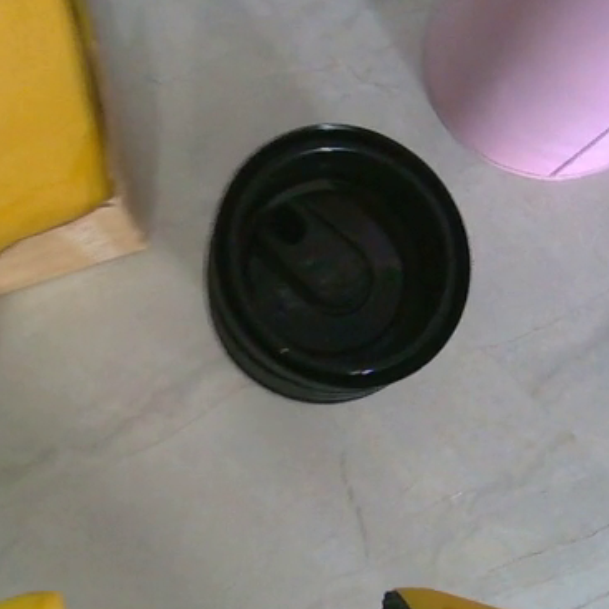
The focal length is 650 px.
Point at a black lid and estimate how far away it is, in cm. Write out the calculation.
Position in the image: (339, 263)
Edges: (338, 126), (338, 400)
Size in the image = 400 - 126 = 274 px
True size ≈ 9.4 cm
Depth = focal length · true size / size in the image = 650 · 9.4 / 274 = 22.3 cm
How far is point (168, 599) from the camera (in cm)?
27.4
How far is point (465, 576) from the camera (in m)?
0.265
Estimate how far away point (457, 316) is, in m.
0.225
